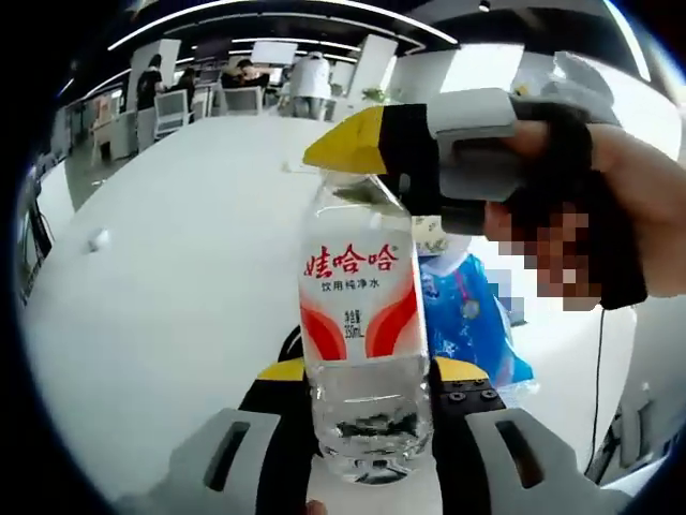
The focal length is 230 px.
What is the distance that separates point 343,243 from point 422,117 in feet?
0.204

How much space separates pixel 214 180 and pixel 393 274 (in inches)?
13.53

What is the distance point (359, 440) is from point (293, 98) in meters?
2.984

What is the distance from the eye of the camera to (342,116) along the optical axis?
2.534 metres

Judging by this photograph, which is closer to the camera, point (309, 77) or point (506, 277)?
point (506, 277)

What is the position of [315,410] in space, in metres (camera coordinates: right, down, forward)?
(-0.020, 0.059, 0.077)

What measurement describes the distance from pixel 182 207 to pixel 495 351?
0.379 m

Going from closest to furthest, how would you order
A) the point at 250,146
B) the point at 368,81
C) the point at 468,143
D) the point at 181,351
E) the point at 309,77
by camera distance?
1. the point at 468,143
2. the point at 181,351
3. the point at 250,146
4. the point at 309,77
5. the point at 368,81

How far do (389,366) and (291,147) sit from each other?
524 mm

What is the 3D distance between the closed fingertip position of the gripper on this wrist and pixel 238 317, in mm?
102

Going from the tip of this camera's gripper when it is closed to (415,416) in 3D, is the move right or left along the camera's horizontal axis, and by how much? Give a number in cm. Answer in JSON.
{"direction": "right", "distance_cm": 2.3}

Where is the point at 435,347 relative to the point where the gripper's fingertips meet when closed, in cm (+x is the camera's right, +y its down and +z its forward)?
(5.5, 1.1, 3.1)

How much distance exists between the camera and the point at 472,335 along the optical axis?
0.539 feet

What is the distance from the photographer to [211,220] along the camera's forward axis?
0.223 m

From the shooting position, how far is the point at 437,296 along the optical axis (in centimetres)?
19.9

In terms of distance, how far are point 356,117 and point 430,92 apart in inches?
202.02

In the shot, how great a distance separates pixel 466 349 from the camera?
15.7 centimetres

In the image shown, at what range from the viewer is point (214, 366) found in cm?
12.2

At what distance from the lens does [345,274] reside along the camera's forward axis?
9.6cm

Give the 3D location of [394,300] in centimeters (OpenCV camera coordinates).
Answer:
(1.3, 1.5, 9.4)

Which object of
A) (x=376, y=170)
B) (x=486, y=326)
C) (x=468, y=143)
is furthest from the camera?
(x=486, y=326)

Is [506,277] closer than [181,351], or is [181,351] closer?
[181,351]

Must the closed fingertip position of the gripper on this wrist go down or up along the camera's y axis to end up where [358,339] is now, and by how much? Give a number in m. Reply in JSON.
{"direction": "up", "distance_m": 0.020}

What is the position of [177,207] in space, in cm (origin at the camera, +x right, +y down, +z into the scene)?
(-25.2, -7.6, 22.2)

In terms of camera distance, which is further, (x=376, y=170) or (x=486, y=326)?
(x=486, y=326)

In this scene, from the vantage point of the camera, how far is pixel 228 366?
0.416ft

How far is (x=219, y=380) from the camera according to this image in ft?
0.384
